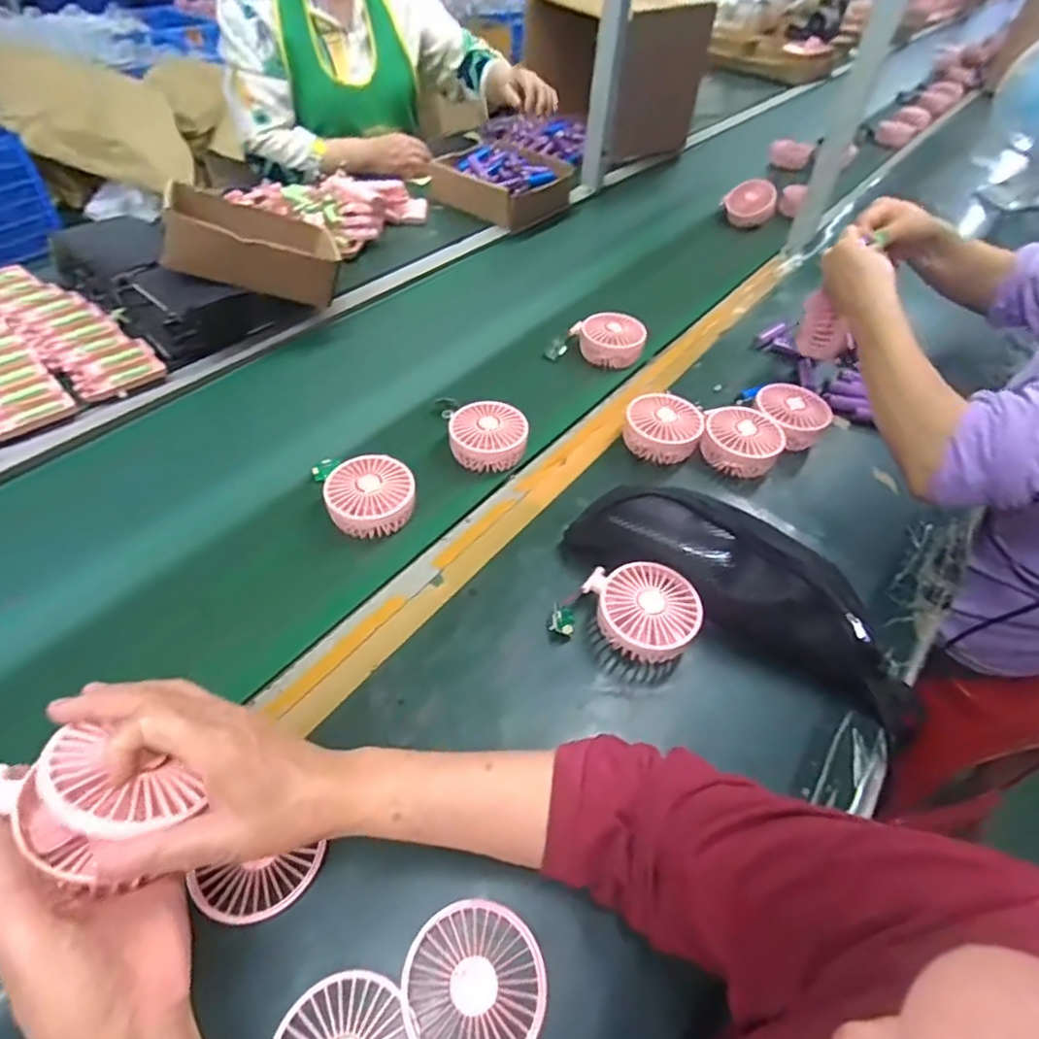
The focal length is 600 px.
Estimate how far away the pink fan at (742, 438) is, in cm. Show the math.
Endpoints: (699, 443), (786, 443)
Real size ≈ 10.1 cm
Apparent size = 786 − 699 = 87 px
Depth = focal length × real size ÷ apparent size = 600 × 10.1 ÷ 87 = 69.7 cm
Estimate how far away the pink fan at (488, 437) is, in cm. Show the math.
Endpoints: (447, 435), (529, 435)
Real size ≈ 9.4 cm
Apparent size = 529 − 447 = 82 px
Depth = focal length × real size ÷ apparent size = 600 × 9.4 ÷ 82 = 68.8 cm
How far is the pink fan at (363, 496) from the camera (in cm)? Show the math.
Endpoints: (322, 496), (416, 496)
Real size ≈ 9.7 cm
Apparent size = 416 − 322 = 94 px
Depth = focal length × real size ÷ apparent size = 600 × 9.7 ÷ 94 = 61.9 cm
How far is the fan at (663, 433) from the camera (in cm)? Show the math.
Endpoints: (622, 428), (704, 428)
Real size ≈ 9.7 cm
Apparent size = 704 − 622 = 82 px
Depth = focal length × real size ÷ apparent size = 600 × 9.7 ÷ 82 = 71.0 cm
